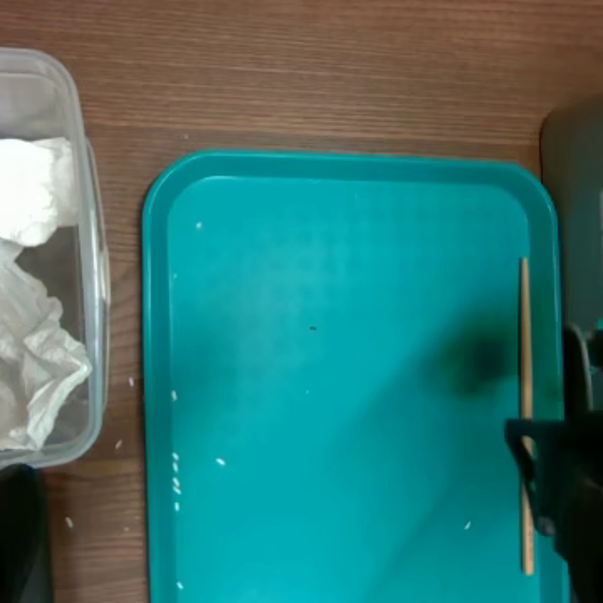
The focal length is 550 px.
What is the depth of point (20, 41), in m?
0.338
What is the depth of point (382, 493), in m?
0.387
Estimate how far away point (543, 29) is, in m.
0.439
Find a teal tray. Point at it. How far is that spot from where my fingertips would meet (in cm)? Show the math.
Where the fingertips would meet: at (299, 496), depth ≈ 9.5 cm
Teal tray: at (330, 260), depth ≈ 38.3 cm
Forward = object depth - fingertip depth = 38.3 - 9.5 = 28.8 cm
Right of the fingertips ≈ 1.9 cm
Down from the fingertips ≈ -6.4 cm
Total distance = √(forward² + right² + down²) = √(28.8² + 1.9² + (-6.4)²) = 29.6 cm
